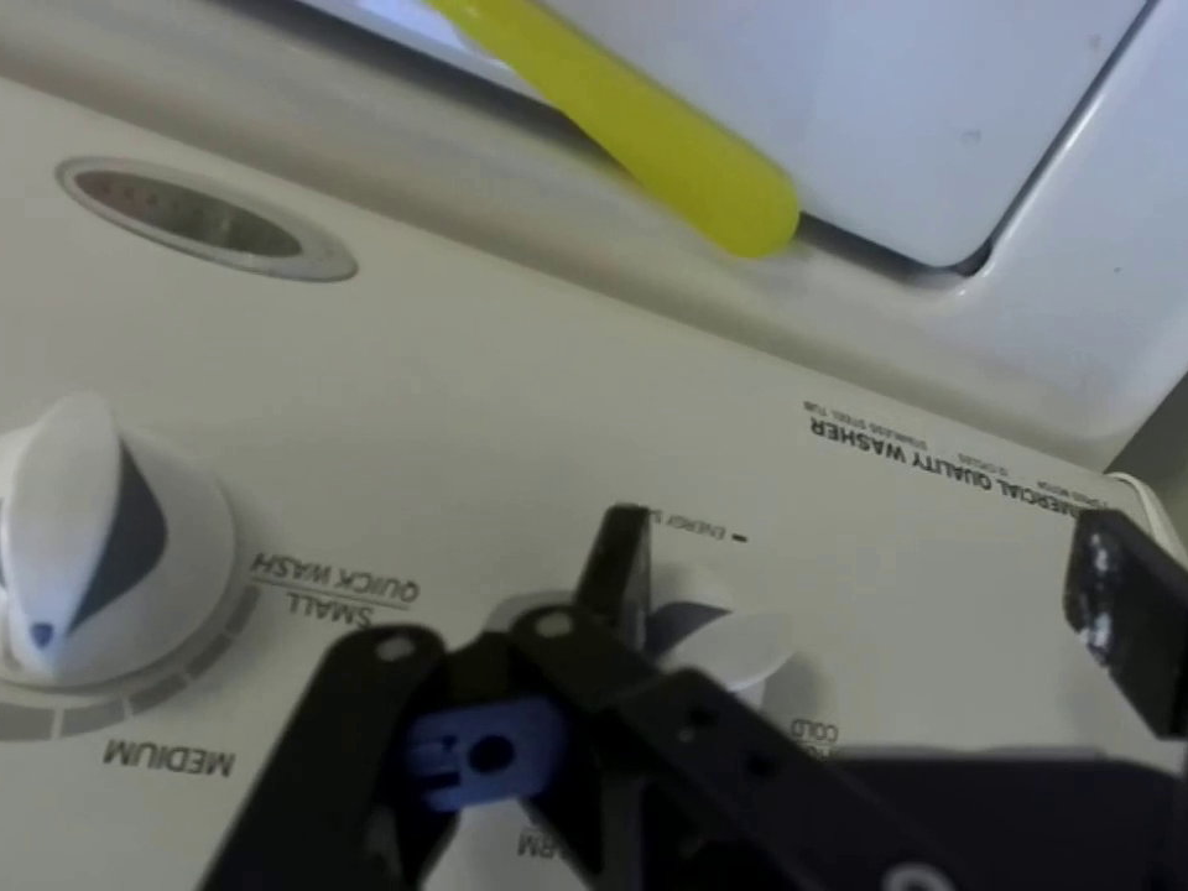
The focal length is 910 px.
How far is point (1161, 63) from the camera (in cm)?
22.1
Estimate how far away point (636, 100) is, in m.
0.20
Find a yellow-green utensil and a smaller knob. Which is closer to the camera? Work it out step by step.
Yellow-green utensil: pixel (667, 142), depth ≈ 20.7 cm
Smaller knob: pixel (733, 645), depth ≈ 15.8 cm
Comparison: 15.8 < 20.7
Answer: smaller knob
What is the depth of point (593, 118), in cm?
20.1
